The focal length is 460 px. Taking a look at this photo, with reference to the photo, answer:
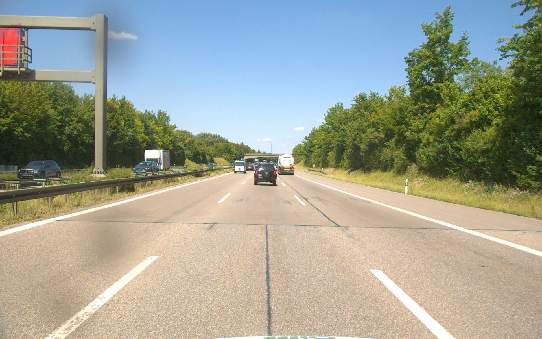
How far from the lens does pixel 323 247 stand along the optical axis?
8497 mm

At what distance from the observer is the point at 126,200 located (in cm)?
1787

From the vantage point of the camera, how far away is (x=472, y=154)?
30.5 metres

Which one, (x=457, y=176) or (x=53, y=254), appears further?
(x=457, y=176)

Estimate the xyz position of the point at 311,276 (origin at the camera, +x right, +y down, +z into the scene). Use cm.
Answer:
(49, 142, 618)

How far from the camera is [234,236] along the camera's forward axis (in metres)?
9.53

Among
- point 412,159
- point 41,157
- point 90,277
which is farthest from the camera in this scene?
point 41,157

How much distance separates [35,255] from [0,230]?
117 inches

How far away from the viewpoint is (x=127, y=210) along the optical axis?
46.9ft

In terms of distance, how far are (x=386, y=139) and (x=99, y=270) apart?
50.7 meters

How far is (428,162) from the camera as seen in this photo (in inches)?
1538

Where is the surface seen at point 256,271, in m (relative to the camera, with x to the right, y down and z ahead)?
(-0.27, 1.42, 6.53)

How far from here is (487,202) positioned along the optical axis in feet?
67.7

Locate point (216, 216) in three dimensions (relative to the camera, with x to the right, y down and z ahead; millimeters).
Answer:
(-1663, 1355, 12929)

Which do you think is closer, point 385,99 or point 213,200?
point 213,200

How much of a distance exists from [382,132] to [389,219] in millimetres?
41930

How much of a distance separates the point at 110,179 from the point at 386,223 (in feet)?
38.8

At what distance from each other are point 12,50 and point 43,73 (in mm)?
1629

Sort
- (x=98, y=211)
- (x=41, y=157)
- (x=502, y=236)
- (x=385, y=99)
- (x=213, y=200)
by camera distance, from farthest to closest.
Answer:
1. (x=385, y=99)
2. (x=41, y=157)
3. (x=213, y=200)
4. (x=98, y=211)
5. (x=502, y=236)

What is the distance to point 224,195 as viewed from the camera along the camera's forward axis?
21514 millimetres

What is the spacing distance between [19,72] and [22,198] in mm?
11847

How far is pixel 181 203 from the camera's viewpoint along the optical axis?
16.8 m

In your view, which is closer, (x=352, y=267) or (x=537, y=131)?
(x=352, y=267)
